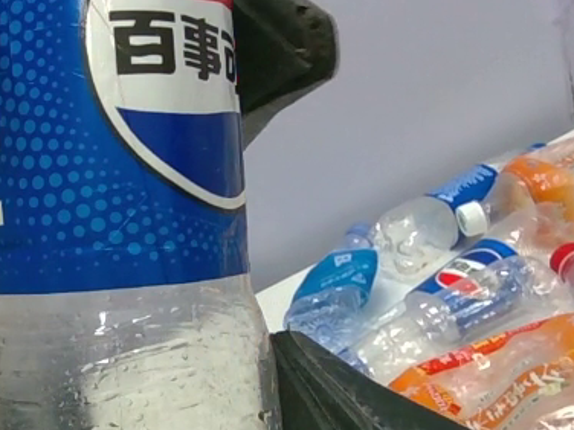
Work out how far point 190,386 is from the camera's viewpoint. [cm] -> Approximately 10.4 cm.
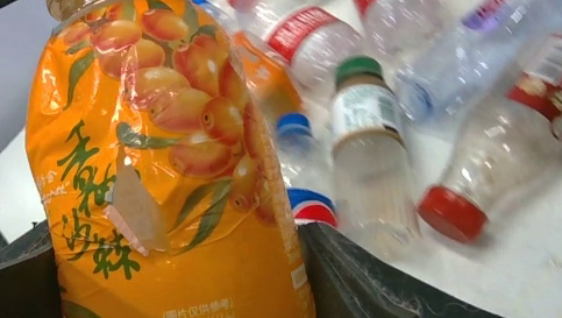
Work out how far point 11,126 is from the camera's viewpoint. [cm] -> Approximately 73.6 cm.
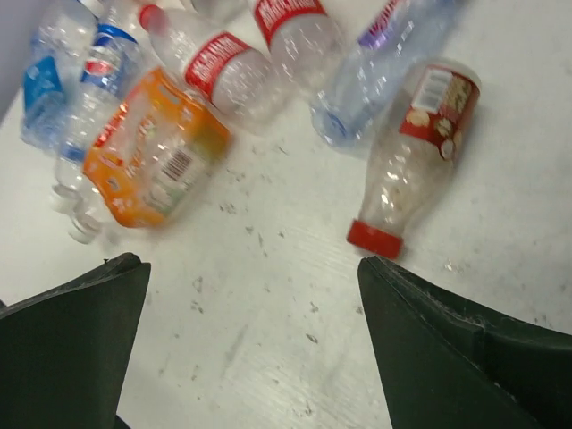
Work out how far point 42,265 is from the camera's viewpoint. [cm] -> Approximately 45.7 cm.
